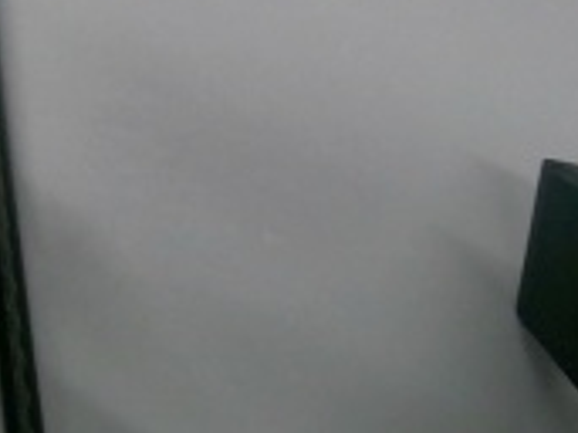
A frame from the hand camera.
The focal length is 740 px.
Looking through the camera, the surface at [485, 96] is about thirteen centimetres away.
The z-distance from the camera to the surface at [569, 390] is twelve centimetres.
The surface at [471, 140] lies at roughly thirteen centimetres from the camera.
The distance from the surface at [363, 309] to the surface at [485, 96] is four centimetres.
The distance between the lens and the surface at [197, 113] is twelve centimetres.
